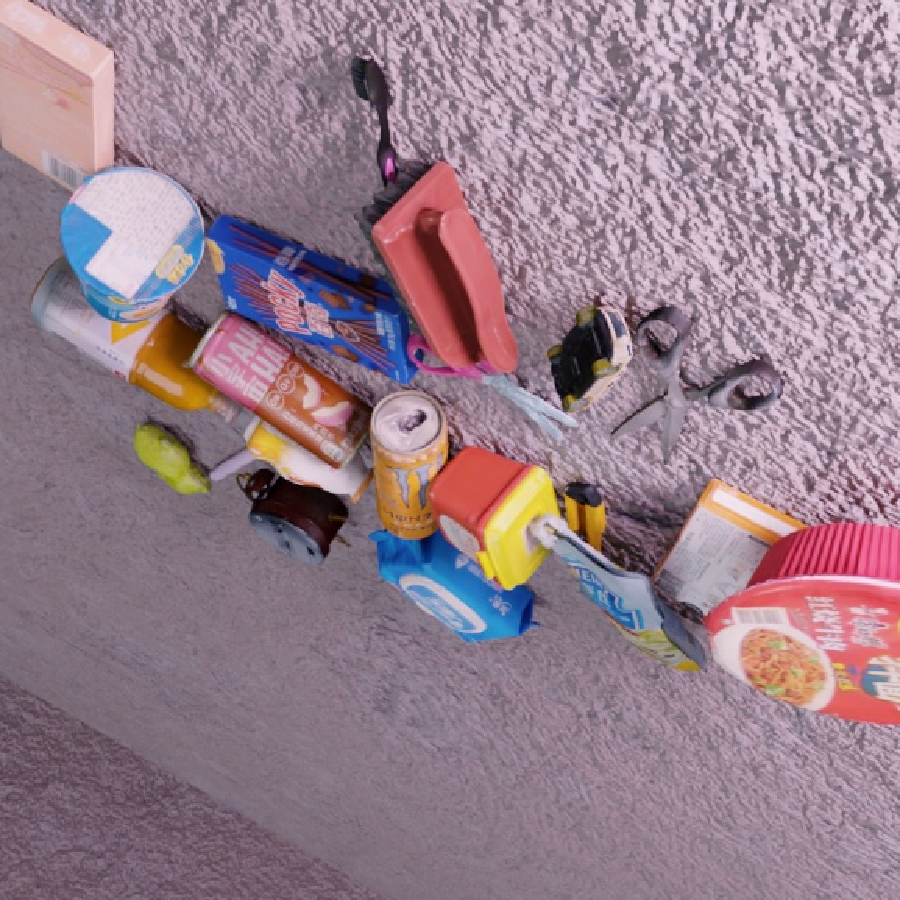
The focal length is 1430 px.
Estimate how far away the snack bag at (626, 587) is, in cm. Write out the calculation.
Opposite edges: (551, 517), (695, 671)
Physical span ≈ 15.9 cm
Span in pixels = √((695 - 551)² + (671 - 517)²) = 211 px
Depth = focal length × physical span / span in pixels = 1430 × 15.9 / 211 = 107.8 cm
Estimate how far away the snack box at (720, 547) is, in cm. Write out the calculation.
Opposite edges: (766, 503), (701, 616)
Physical span ≈ 9.1 cm
Span in pixels = √((766 - 701)² + (616 - 503)²) = 130 px
Depth = focal length × physical span / span in pixels = 1430 × 9.1 / 130 = 100.1 cm
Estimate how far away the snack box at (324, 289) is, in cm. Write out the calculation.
Opposite edges: (208, 249), (411, 334)
Physical span ≈ 15.5 cm
Span in pixels = √((411 - 208)² + (334 - 249)²) = 220 px
Depth = focal length × physical span / span in pixels = 1430 × 15.5 / 220 = 100.8 cm
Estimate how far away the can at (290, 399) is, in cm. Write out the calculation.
Opposite edges: (203, 335), (363, 442)
Physical span ≈ 15.0 cm
Span in pixels = √((363 - 203)² + (442 - 335)²) = 192 px
Depth = focal length × physical span / span in pixels = 1430 × 15.0 / 192 = 111.7 cm
